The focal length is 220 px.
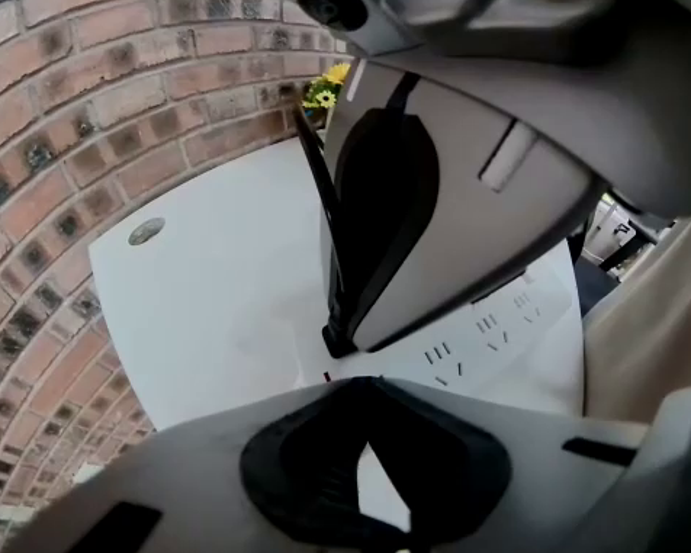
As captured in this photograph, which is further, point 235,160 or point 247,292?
point 235,160

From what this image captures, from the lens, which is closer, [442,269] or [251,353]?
[442,269]

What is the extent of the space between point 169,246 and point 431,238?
28.9 cm

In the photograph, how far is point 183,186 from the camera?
1.064ft

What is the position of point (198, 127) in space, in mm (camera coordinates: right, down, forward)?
(-262, -258, 302)

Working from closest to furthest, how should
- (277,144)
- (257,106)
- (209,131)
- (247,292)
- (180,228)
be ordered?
(247,292)
(180,228)
(209,131)
(257,106)
(277,144)

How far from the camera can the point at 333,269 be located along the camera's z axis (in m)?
0.103

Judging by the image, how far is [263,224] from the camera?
24.8cm

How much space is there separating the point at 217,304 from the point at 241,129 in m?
0.384

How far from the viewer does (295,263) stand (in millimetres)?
208

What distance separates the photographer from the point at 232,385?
0.441 ft

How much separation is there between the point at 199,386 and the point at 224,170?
1.220 ft

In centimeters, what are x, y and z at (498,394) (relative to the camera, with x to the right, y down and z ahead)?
(10.8, 8.6, 12.5)

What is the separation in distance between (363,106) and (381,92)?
0.040 feet

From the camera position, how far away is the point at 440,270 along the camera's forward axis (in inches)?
2.43

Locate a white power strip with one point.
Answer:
(479, 338)

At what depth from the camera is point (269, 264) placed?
0.207 meters

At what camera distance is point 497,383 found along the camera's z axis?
13.0cm
